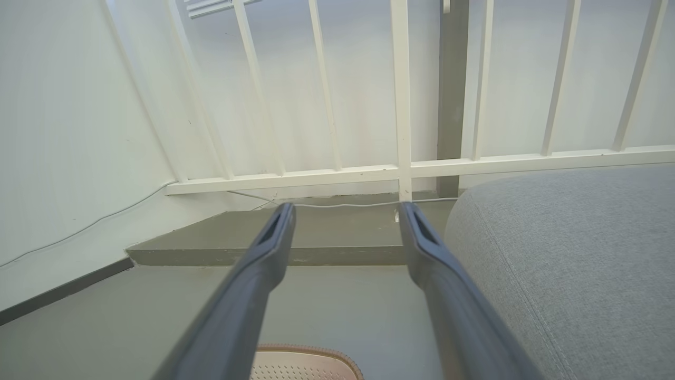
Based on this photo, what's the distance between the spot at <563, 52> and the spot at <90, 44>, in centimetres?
Roughly 128.8 cm in a straight line.
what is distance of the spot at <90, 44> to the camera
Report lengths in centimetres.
Approximately 71.5 cm.
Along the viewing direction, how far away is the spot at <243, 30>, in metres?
I'd estimate 0.677 m.
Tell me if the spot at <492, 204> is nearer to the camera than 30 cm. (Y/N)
N.
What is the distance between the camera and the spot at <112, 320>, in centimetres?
Somewhere near 73.4 cm.
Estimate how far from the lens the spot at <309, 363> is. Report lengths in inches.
17.5 in, roughly.
